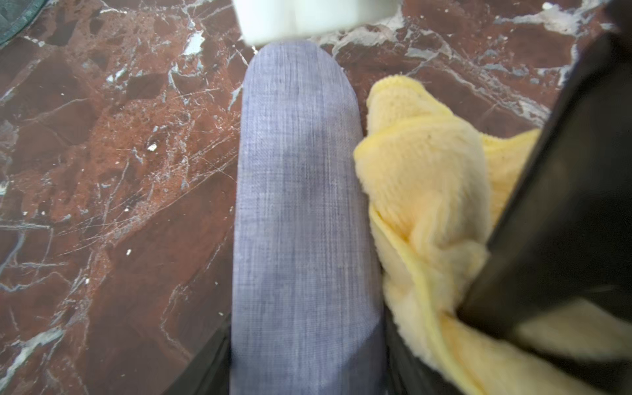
- Taking 33 millimetres as the threshold, is the spot at 360,354 beyond it from the camera? (Y/N)
- Y
- Taking 200 millimetres as the threshold, is the spot at 114,358 beyond it from the camera? (Y/N)
- N
- Taking 200 millimetres as the threshold, is the spot at 413,67 beyond it from the camera? (Y/N)
- N
- Taking 290 millimetres as the threshold, is the spot at 457,20 beyond it from the camera? (Y/N)
- N
- Taking 50 millimetres as the threshold, is the spot at 386,357 beyond it from the camera? (Y/N)
- Y
- Taking 50 millimetres as the threshold, is the spot at 180,303 beyond it from the camera? (Y/N)
- Y
